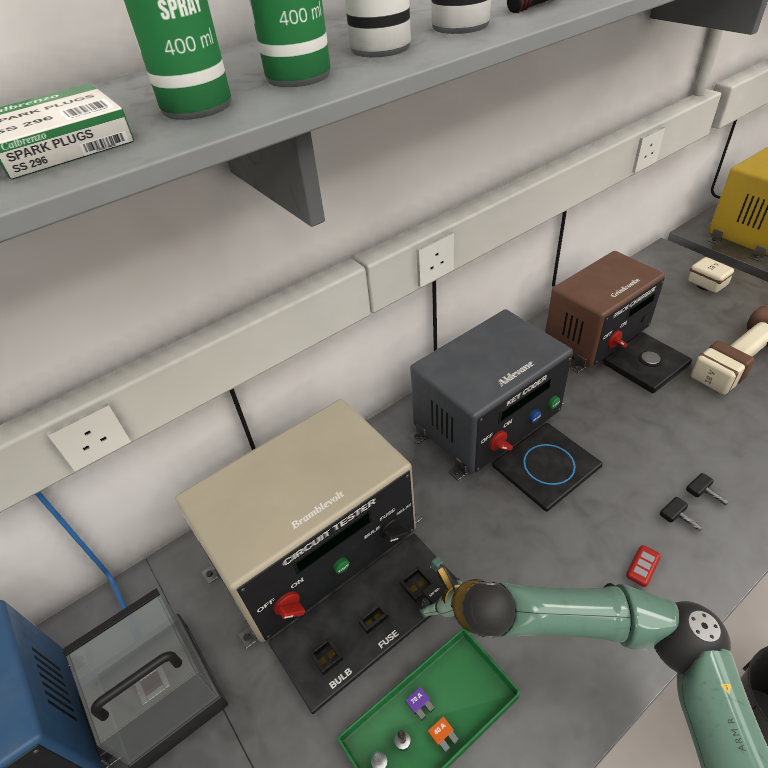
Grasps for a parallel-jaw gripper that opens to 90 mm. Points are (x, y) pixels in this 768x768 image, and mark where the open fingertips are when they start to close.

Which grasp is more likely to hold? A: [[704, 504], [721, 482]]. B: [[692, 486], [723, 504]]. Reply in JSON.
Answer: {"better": "A", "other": "too_narrow"}

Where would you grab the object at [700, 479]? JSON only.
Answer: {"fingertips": [[689, 502], [716, 478]]}

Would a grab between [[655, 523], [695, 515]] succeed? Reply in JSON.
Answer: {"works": true}

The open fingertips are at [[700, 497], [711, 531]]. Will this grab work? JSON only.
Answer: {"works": false, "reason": "misses"}

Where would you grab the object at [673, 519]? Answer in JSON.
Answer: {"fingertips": [[668, 495], [677, 529]]}

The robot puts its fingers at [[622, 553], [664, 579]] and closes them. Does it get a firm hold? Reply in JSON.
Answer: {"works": true}

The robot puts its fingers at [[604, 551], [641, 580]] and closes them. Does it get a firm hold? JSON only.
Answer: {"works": false, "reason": "finger_hits_object"}

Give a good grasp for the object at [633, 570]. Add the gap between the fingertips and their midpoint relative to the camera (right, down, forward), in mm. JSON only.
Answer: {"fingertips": [[625, 558], [659, 577]], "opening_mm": 56, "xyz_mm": [427, 303, 949]}

